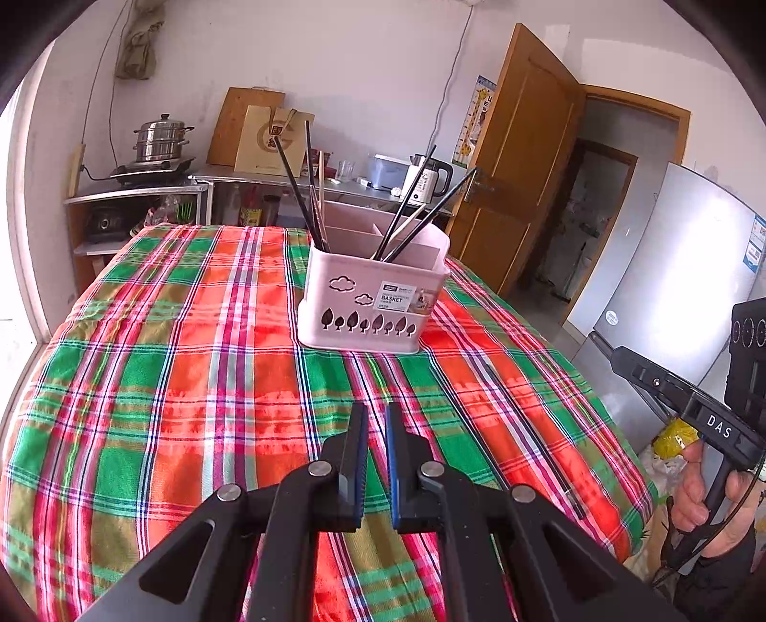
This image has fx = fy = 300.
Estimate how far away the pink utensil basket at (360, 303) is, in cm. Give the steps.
Physical span ≈ 14.1 cm
Edges: (307, 271), (438, 297)
Span in pixels = √((438 - 307)² + (297 - 271)²) = 134 px
Depth = focal length · physical span / span in pixels = 300 · 14.1 / 134 = 31.6 cm
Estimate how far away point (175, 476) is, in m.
0.156
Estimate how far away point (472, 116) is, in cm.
142.6
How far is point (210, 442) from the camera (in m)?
0.189
